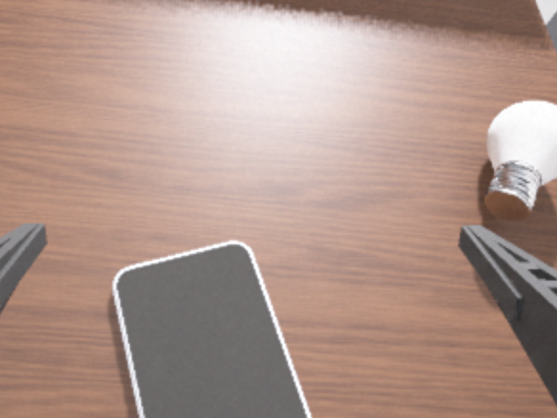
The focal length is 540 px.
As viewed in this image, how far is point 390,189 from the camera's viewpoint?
13.58 inches

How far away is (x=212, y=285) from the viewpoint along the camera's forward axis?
11.18 inches

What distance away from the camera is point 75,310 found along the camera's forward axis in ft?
0.893

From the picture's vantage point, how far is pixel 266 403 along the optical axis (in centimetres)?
26.2

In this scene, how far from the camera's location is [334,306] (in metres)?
0.301

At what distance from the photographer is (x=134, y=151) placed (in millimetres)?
323

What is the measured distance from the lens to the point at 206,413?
25.5 cm

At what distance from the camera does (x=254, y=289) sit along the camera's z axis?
0.944 feet

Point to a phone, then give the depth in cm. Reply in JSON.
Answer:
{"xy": [224, 409], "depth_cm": 25.7}

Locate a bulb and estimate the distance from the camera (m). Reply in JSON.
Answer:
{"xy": [527, 155], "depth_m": 0.325}
